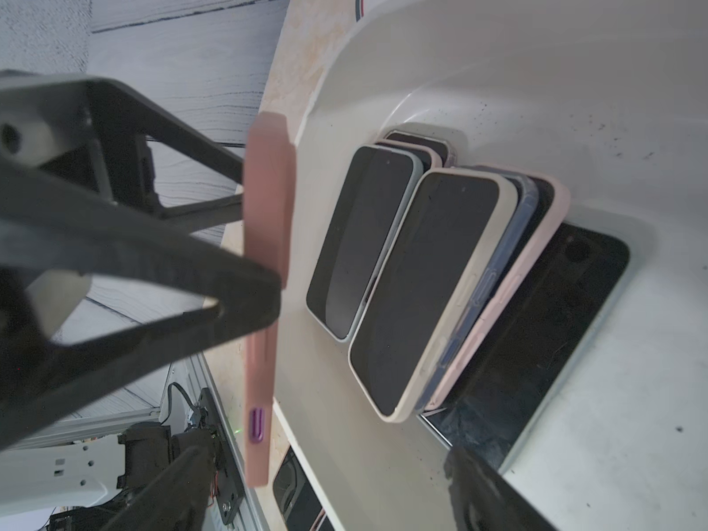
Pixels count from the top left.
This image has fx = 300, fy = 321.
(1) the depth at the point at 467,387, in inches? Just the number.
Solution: 7.9
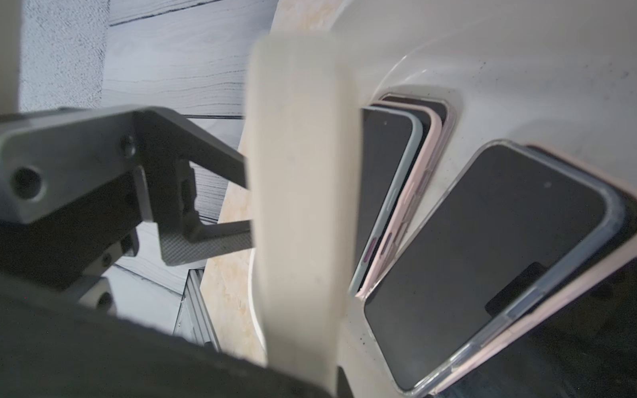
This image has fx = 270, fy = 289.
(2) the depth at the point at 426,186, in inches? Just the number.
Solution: 8.2
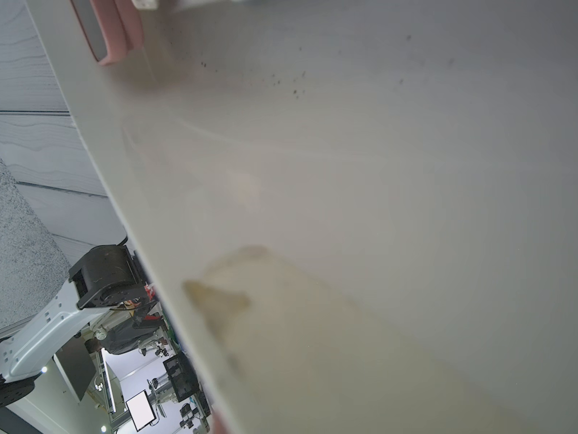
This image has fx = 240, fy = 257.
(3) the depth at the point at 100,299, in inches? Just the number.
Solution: 13.2
